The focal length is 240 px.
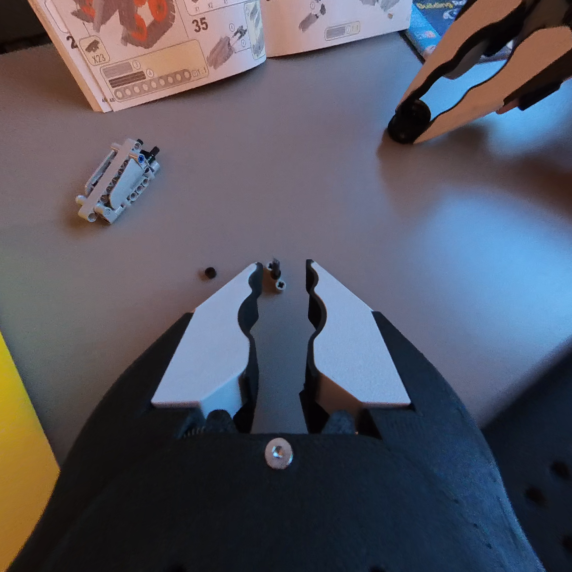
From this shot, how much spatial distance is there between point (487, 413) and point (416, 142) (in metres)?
0.23

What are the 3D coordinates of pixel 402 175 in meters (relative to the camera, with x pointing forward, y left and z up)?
(0.221, -0.108, 0.102)

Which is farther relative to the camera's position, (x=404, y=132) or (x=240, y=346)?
(x=404, y=132)

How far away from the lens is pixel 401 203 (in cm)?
21.0

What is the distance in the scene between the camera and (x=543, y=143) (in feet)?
0.80

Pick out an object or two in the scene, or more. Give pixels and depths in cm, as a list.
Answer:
- small grey assembly [117,181]: 17.6 cm
- shiny metal screw [278,453]: 5.2 cm
- smooth matt grey table [309,185]: 21.1 cm
- open instruction booklet [185,46]: 21.2 cm

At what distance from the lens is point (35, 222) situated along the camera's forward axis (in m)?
0.18

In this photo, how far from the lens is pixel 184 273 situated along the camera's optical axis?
0.584 feet

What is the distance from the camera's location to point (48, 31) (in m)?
0.19

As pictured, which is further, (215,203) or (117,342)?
(215,203)

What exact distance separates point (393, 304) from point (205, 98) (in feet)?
0.86

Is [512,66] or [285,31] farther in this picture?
[285,31]

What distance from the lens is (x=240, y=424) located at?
0.484ft

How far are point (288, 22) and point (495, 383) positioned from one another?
37.0 cm

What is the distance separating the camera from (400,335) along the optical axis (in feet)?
0.28

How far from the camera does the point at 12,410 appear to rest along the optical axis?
0.462ft

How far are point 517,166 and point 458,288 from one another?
0.15 meters

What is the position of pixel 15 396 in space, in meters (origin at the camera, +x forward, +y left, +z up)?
(0.143, 0.161, -0.066)
